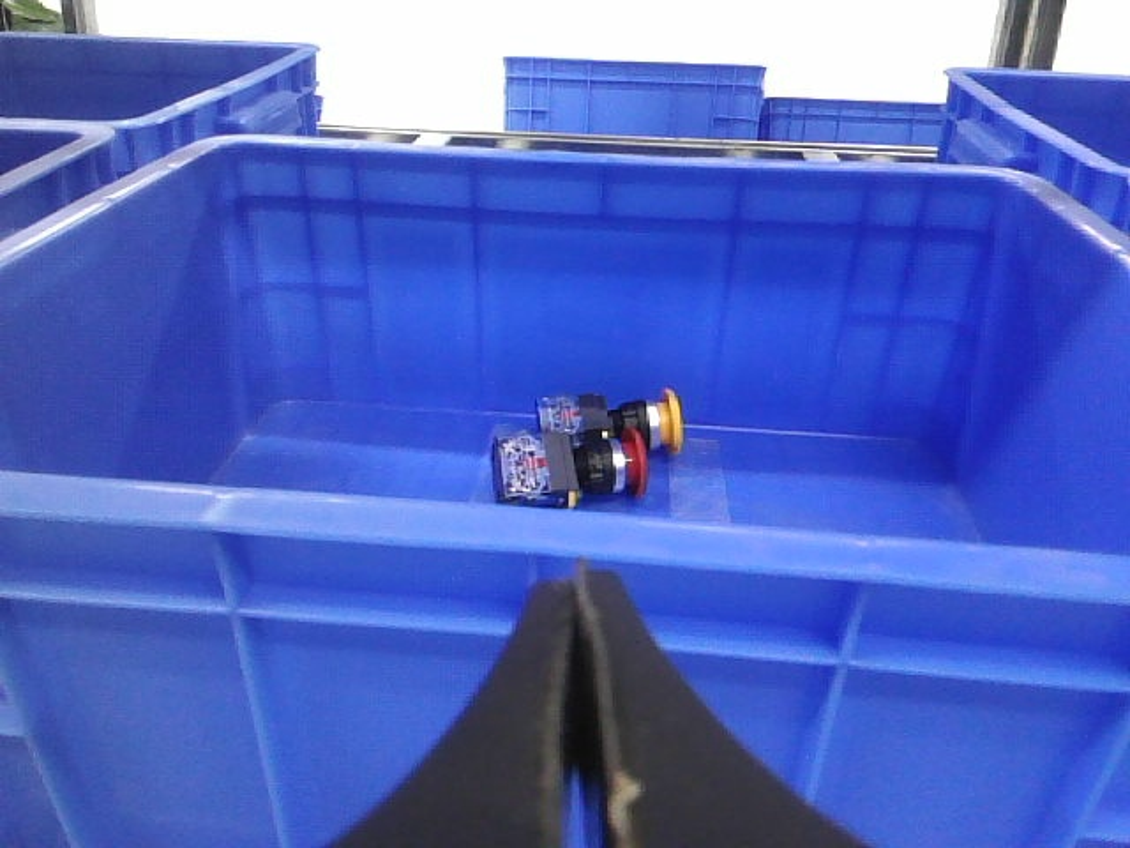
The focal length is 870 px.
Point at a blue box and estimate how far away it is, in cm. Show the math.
Location: (555, 96)
Edges: (506, 93), (760, 103)
Size in the image = √((760 - 506)² + (103 - 93)²) = 254 px
Actual size ≈ 41.2 cm
Distance = focal length × actual size / size in the image = 870 × 41.2 / 254 = 141.1 cm
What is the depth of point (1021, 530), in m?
0.40
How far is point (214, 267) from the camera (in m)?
0.46
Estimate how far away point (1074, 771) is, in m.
0.21
